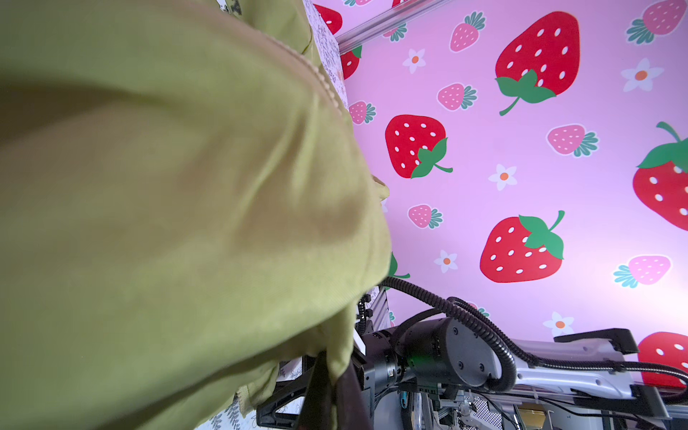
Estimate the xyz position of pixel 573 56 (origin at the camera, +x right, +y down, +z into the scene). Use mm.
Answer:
(536, -355, 540)

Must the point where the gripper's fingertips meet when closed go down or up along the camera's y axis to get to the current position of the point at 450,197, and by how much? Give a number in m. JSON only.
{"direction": "up", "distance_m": 0.123}

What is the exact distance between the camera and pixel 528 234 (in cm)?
60.6

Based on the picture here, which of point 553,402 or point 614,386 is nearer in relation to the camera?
point 614,386

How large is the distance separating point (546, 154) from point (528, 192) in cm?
8.9

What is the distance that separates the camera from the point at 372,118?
2.410 ft

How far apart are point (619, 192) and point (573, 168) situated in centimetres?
9.6

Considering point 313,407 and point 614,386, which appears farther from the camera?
point 614,386

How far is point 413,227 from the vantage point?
71.8cm

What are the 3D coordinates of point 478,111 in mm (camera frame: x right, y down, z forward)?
(375, -278, 623)

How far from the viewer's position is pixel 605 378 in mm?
245

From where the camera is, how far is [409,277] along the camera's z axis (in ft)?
2.419

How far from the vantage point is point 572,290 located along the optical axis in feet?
1.913

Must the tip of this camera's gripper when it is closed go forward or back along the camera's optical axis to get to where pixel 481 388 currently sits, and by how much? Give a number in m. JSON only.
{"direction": "forward", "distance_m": 0.112}

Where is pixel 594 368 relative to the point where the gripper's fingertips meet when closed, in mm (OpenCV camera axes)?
(269, 85, 152)

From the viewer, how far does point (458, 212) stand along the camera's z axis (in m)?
0.665

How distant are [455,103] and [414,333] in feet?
2.052

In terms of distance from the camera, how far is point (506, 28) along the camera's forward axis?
1.916ft

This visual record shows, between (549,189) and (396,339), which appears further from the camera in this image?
(549,189)

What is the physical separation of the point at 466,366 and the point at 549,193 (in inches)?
23.07

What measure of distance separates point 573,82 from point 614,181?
0.738 feet

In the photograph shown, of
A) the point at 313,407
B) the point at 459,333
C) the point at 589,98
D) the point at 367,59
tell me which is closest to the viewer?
the point at 313,407

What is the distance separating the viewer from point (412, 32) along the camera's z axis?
2.188 ft

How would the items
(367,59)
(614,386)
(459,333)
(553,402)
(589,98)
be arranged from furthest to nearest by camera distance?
(367,59)
(589,98)
(553,402)
(614,386)
(459,333)

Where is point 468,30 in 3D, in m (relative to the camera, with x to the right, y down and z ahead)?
(0.346, -0.468, 0.616)

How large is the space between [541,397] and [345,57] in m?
0.845

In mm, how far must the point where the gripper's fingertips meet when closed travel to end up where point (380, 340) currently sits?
168
